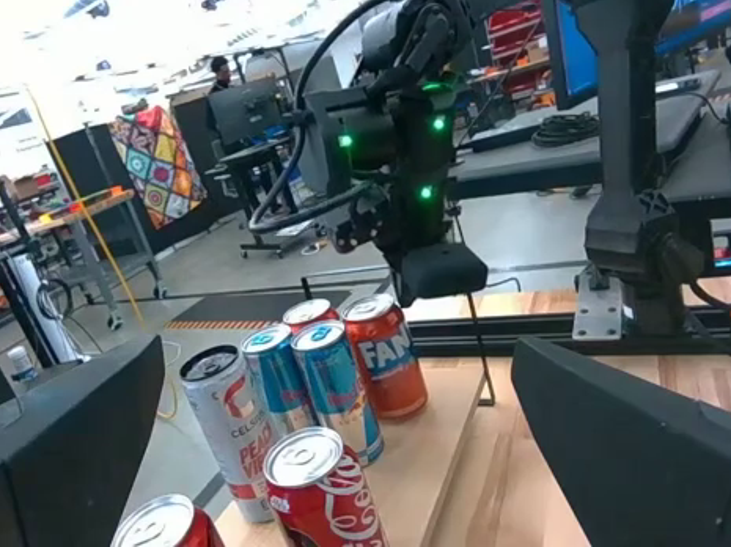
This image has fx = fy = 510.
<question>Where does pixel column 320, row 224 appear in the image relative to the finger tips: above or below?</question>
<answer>Above.</answer>
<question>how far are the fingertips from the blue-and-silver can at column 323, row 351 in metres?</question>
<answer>0.341 m.</answer>
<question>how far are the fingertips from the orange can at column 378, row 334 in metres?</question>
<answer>0.399 m.</answer>
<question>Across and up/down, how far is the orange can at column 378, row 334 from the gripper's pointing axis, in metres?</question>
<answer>0.071 m right, then 0.175 m down.</answer>
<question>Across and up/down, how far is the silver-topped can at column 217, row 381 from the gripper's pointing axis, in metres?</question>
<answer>0.073 m left, then 0.171 m down.</answer>
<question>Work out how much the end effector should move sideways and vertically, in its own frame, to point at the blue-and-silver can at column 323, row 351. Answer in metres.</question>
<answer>0.014 m right, then 0.165 m down.</answer>
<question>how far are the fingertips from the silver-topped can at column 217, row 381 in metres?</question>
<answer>0.319 m.</answer>
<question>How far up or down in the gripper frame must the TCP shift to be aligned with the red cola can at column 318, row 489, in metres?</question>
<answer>0.173 m down.</answer>
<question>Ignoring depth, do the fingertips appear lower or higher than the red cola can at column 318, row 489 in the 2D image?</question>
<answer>Higher.</answer>
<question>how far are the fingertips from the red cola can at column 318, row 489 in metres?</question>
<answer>0.226 m.</answer>
